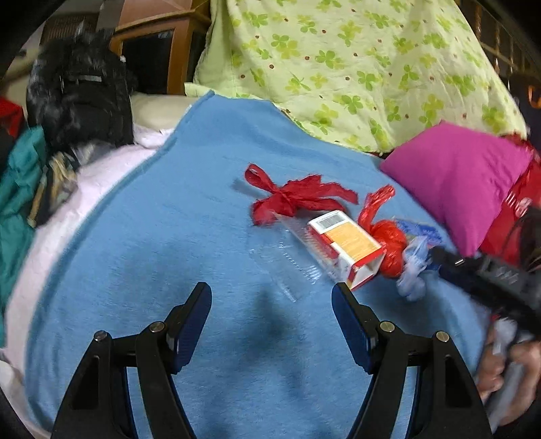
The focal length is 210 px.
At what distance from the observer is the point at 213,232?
9.39 inches

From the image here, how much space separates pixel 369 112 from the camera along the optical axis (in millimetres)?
707

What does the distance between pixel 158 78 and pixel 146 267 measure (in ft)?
2.730

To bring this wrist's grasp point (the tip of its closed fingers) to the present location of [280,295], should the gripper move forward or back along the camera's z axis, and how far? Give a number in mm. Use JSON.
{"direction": "forward", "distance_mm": 64}

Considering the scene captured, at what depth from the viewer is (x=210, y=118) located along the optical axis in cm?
44.8

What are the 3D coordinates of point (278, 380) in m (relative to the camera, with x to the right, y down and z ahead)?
(0.007, 0.118, 0.136)

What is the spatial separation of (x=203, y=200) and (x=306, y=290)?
18.1 centimetres

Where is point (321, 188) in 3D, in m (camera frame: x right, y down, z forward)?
(0.071, -0.060, 0.275)

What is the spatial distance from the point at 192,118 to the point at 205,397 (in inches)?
21.48

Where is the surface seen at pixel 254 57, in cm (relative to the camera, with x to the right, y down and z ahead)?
(-5.8, -64.8, 57.0)

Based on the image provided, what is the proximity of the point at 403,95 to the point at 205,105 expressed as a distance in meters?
0.777

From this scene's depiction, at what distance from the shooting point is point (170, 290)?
176 mm

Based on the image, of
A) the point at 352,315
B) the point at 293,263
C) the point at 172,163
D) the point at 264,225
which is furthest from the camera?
the point at 172,163

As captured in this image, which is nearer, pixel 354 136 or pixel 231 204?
pixel 231 204

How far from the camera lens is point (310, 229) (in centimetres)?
22.9

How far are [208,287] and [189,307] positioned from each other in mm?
23

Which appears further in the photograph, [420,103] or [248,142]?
[420,103]

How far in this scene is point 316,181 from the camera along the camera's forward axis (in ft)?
0.963

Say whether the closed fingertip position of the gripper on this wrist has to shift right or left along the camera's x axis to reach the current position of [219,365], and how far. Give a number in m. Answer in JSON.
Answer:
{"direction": "left", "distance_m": 0.040}

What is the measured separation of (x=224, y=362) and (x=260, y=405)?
4.6 cm

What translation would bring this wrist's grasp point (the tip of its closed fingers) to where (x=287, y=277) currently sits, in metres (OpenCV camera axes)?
(0.018, 0.012, 0.082)

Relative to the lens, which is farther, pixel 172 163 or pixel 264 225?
pixel 172 163

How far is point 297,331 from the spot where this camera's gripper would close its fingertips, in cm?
7.1

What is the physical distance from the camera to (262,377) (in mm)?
136

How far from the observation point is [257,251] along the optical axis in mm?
229

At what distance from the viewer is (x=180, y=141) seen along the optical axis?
409 mm

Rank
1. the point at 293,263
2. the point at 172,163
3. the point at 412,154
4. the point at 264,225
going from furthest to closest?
the point at 412,154 → the point at 172,163 → the point at 264,225 → the point at 293,263
